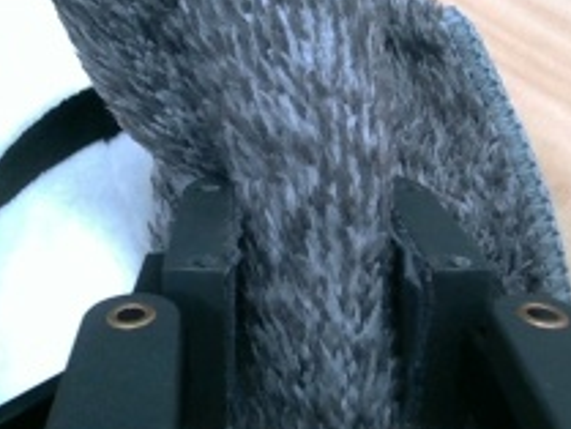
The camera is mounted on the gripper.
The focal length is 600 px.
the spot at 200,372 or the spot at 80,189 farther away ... the spot at 80,189
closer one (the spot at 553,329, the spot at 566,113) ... the spot at 553,329
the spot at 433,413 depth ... 8.2 cm
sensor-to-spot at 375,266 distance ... 8.5 cm
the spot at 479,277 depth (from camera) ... 7.7 cm
